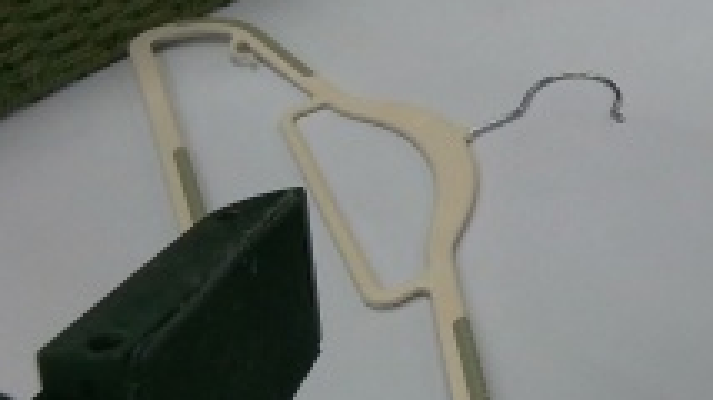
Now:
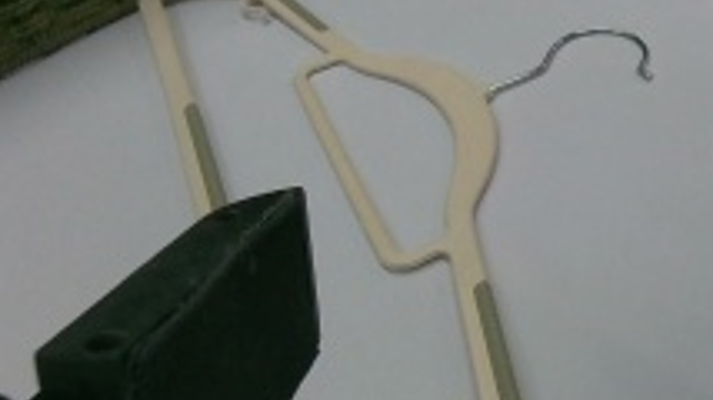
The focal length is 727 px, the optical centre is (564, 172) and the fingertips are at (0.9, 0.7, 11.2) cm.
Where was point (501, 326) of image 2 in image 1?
[479, 360]
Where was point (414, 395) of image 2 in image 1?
out of view
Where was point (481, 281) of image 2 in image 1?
[460, 317]
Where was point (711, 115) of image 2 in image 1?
[681, 155]
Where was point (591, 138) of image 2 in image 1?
[566, 178]
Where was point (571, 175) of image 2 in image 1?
[547, 213]
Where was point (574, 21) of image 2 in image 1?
[550, 66]
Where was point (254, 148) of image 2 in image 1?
[241, 190]
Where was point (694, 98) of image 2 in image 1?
[665, 139]
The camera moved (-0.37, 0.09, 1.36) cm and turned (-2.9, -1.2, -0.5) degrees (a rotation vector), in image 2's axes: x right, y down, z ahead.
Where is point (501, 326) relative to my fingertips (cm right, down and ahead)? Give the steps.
Match in image 1: (479, 360)
Lens distortion: small
With the camera's turn undone = (479, 360) rotated by (2.9, 1.2, 0.5) degrees = (494, 320)
Shift in x = 494 - 501 = -7 px, too small to triangulate
Depth by eye ~ 23.8 cm
Right of the camera = (x - centre x) * depth / focal length = (501 - 564) * 23.8 / 727 = -2.1 cm
Down from the camera = (y - centre y) * depth / focal length = (326 - 172) * 23.8 / 727 = 5.0 cm
From the fingertips = (right, down, depth) - fingertips = (-2.1, 5.0, 23.8) - (0.9, 0.7, 11.2) = (-3.0, 4.3, 12.6) cm
Between the fingers? no
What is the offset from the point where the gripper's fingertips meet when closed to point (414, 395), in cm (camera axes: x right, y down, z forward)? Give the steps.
Match in image 1: out of view, so can't triangulate
Depth by eye ~ 22.3 cm
Right of the camera = (x - centre x) * depth / focal length = (414 - 564) * 22.3 / 727 = -4.6 cm
Down from the camera = (y - centre y) * depth / focal length = (395 - 172) * 22.3 / 727 = 6.8 cm
From the fingertips = (right, down, depth) - fingertips = (-4.6, 6.8, 22.3) - (0.9, 0.7, 11.2) = (-5.5, 6.1, 11.1) cm
Between the fingers? no
